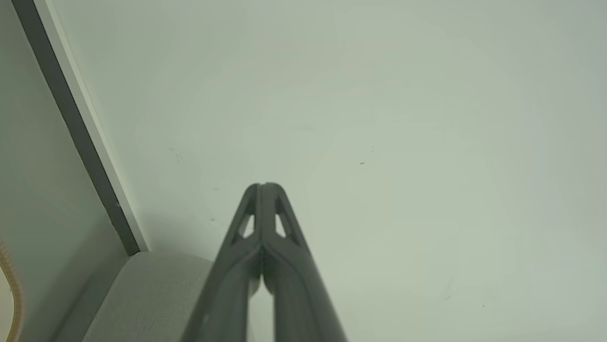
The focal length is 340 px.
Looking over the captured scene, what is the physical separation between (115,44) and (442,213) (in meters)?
0.75

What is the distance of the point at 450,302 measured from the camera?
3.142 ft

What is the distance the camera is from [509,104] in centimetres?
66.3

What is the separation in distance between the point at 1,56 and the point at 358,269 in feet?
2.86

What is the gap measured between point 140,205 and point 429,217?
0.66m

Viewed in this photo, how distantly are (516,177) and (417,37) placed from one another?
0.38 m

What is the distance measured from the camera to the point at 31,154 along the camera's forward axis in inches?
21.67

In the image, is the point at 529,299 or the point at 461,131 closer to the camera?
the point at 461,131

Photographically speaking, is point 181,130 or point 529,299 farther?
point 529,299

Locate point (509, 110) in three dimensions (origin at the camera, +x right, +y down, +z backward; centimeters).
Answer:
(38.3, -11.2, -66.9)

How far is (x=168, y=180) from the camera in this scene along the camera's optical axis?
0.71 metres

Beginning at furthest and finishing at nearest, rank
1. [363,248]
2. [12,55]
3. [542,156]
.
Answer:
[363,248] → [542,156] → [12,55]

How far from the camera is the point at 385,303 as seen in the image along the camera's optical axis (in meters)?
0.95

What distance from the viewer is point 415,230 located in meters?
0.81

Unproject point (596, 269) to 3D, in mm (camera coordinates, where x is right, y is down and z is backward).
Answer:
(721, 242, -874)

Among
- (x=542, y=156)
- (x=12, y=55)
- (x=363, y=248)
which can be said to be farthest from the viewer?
(x=363, y=248)

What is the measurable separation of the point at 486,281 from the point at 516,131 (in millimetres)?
432

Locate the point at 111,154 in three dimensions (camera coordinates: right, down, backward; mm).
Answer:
(-402, -35, -666)

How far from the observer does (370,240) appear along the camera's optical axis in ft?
2.72

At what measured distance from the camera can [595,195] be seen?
2.508 ft

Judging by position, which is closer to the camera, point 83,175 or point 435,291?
point 83,175

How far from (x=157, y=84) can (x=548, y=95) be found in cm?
71.4

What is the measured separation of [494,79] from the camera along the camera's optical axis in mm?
637
